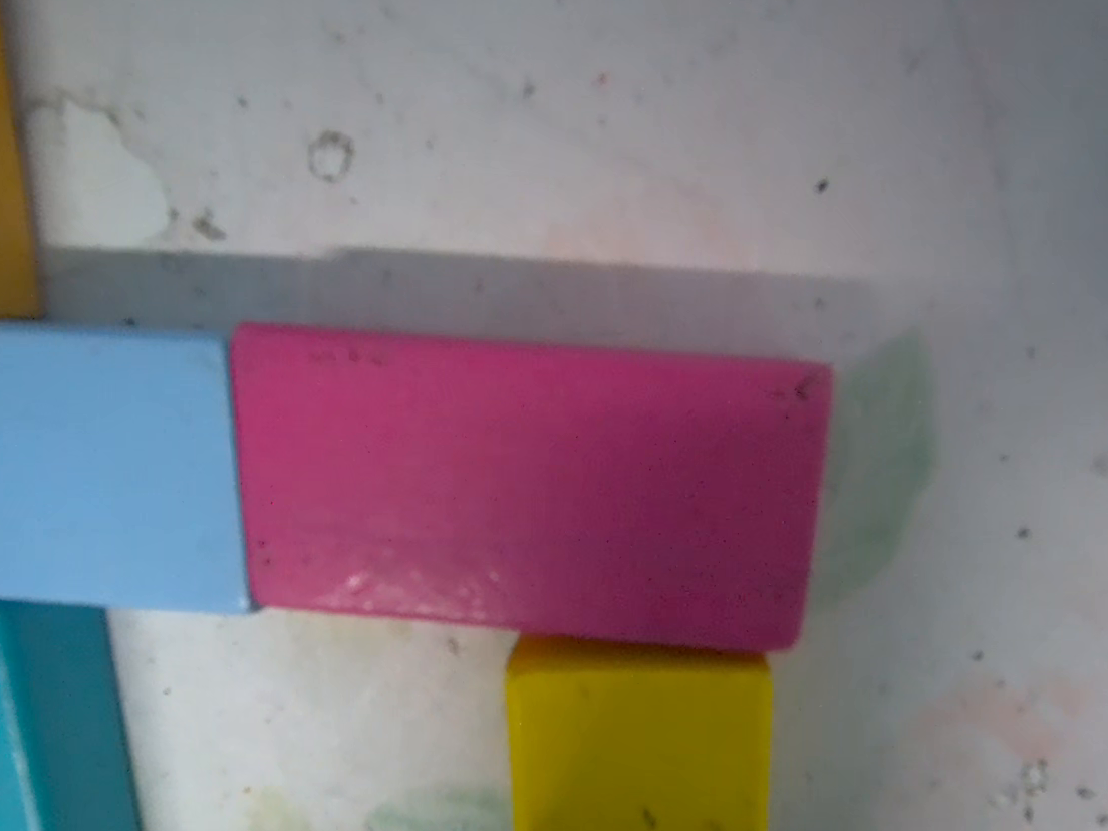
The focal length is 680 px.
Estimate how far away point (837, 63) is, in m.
0.071
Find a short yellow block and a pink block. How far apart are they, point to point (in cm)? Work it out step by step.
Short yellow block: at (636, 729), depth ≈ 7.5 cm
Pink block: at (556, 491), depth ≈ 6.8 cm
Difference in the image plane ≈ 2.6 cm
Depth difference = 7.5 − 6.8 = 0.7 cm
Distance = √(difference in the image plane² + depth difference²) = √(2.6² + 0.7²) = 2.7 cm
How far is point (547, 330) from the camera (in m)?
0.079
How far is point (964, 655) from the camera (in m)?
0.085
